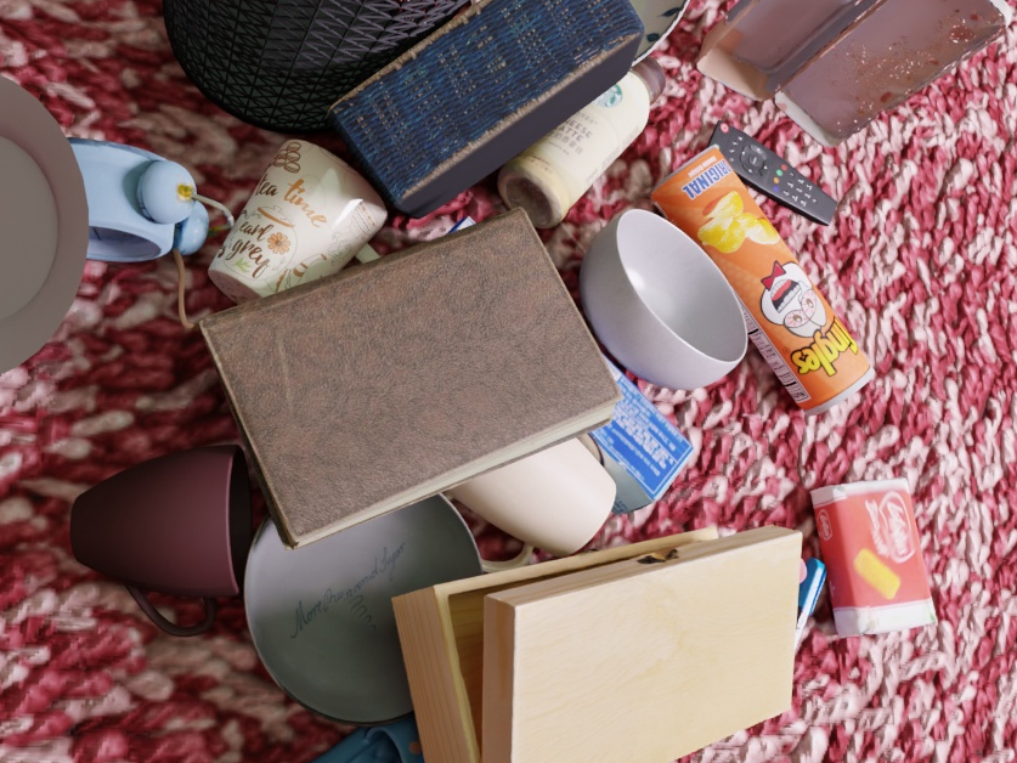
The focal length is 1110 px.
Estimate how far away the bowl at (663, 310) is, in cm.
79.2
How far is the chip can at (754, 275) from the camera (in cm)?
85.2
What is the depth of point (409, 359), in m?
0.644
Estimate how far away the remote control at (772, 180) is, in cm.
91.7
